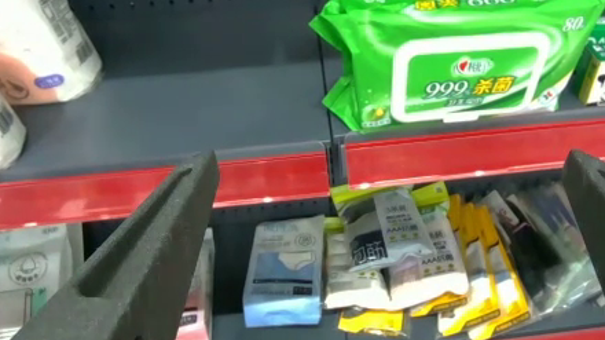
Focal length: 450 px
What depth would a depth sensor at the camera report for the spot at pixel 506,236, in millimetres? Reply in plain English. The range from the camera to the spot at pixel 506,236 is 809 mm.
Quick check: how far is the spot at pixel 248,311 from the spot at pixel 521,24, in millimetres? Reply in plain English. As the crow flies, the spot at pixel 248,311 to the spot at pixel 521,24 is 587 mm.
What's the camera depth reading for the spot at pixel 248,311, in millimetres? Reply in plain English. The distance from the camera to the spot at pixel 248,311 is 727 mm.
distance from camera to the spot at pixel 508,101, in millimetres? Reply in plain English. The camera is separated from the spot at pixel 508,101 by 353 mm.
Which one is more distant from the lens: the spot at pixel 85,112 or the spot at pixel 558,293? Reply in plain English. When the spot at pixel 85,112 and the spot at pixel 558,293 are compared by camera distance, the farther is the spot at pixel 558,293.
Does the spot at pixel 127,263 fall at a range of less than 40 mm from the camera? No.
